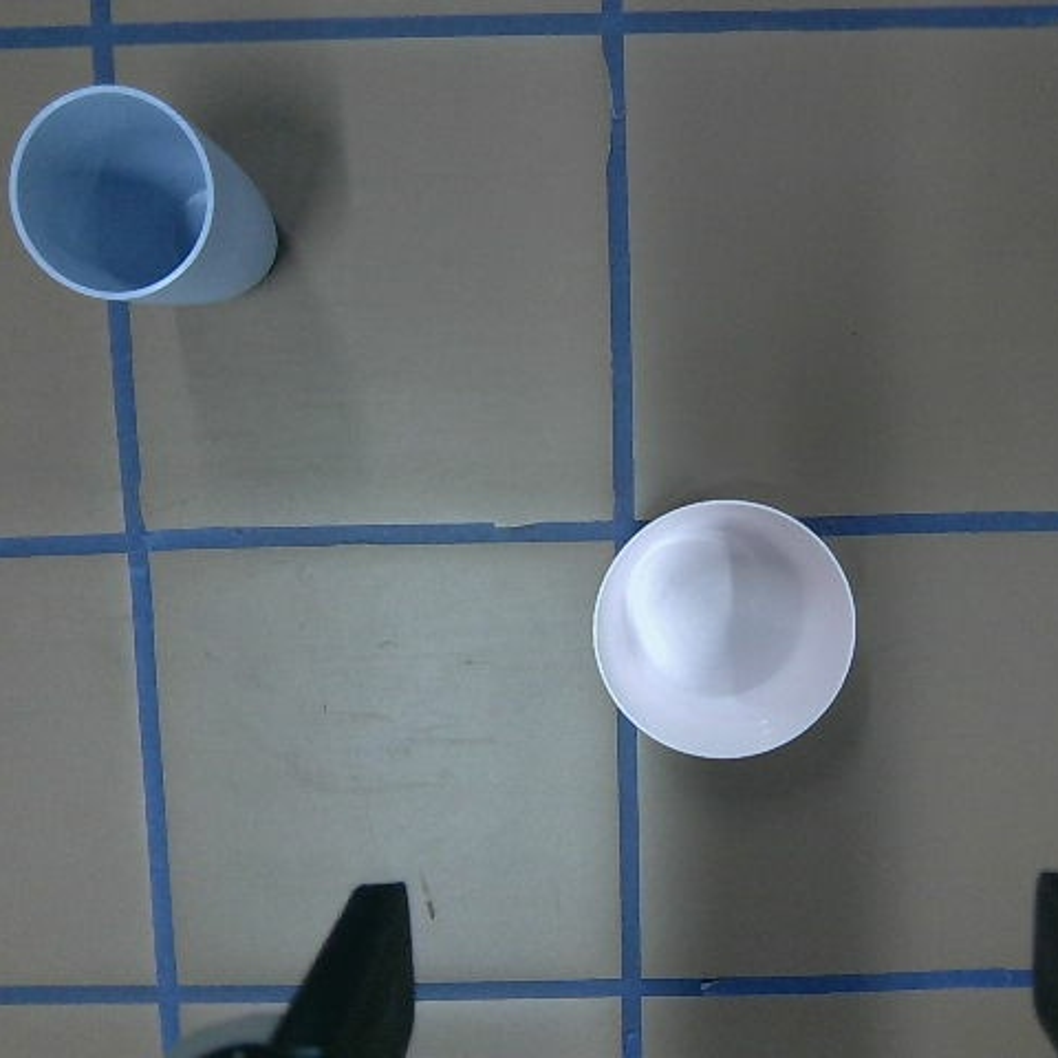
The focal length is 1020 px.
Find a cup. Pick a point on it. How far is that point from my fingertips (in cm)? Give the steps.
Where the fingertips would meet: at (715, 899), depth ≈ 16.0 cm
Cup: at (133, 210), depth ≈ 46.1 cm
Ahead = object depth - fingertip depth = 46.1 - 16.0 = 30.1 cm
Right of the fingertips ≈ -23.9 cm
Down from the fingertips ≈ -20.3 cm
Distance = √(ahead² + right² + down²) = √(30.1² + (-23.9)² + (-20.3)²) = 43.5 cm
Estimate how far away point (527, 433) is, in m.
0.499
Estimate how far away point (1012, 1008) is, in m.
0.533
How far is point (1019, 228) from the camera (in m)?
0.489
